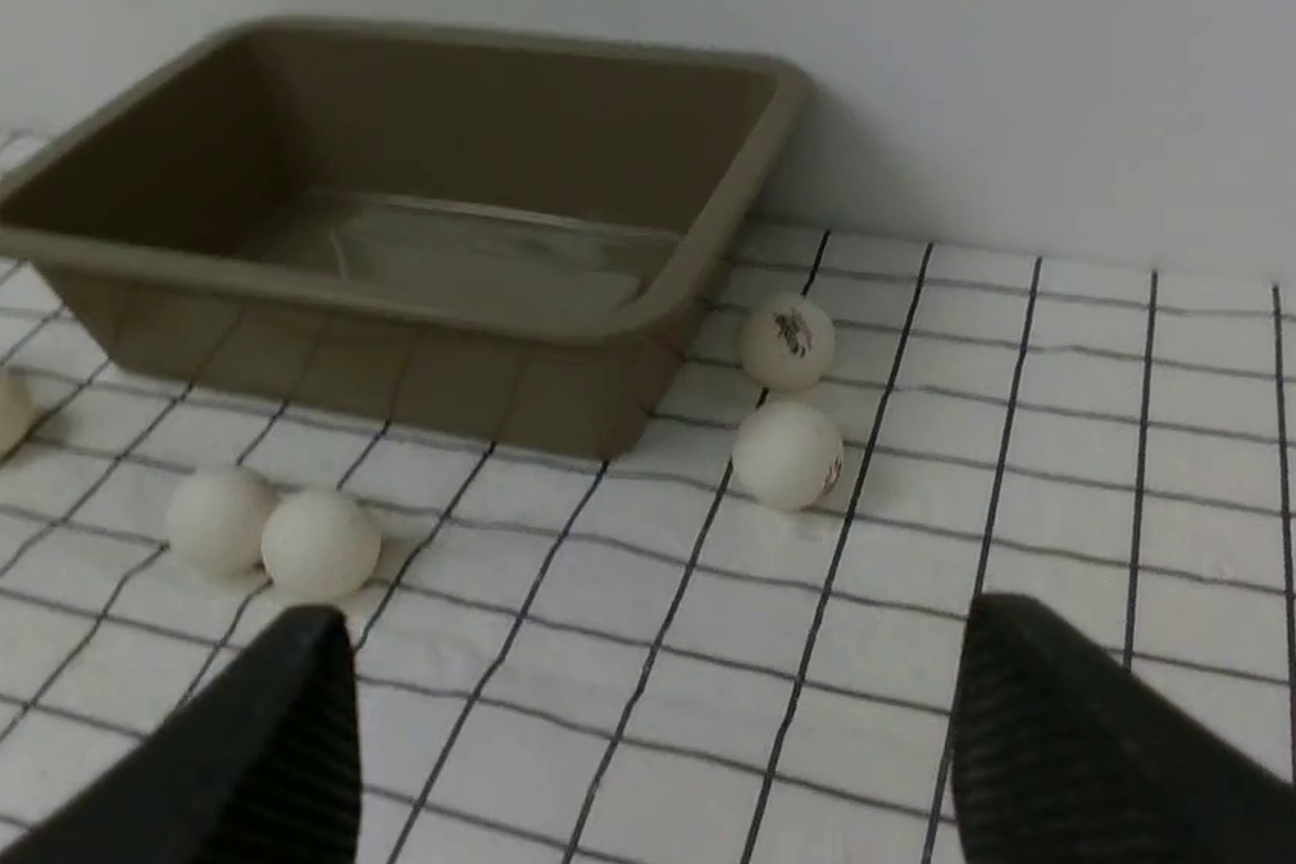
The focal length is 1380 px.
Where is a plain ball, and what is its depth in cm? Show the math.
Location: (324, 538)
Opposite edges: (263, 545), (380, 545)
Span in pixels = 380 - 263 = 117 px
Physical span ≈ 4.1 cm
Distance = focal length × physical span / span in pixels = 1380 × 4.1 / 117 = 48.4 cm
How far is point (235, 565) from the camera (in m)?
0.485
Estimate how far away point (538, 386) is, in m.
0.493
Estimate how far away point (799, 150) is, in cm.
63.9
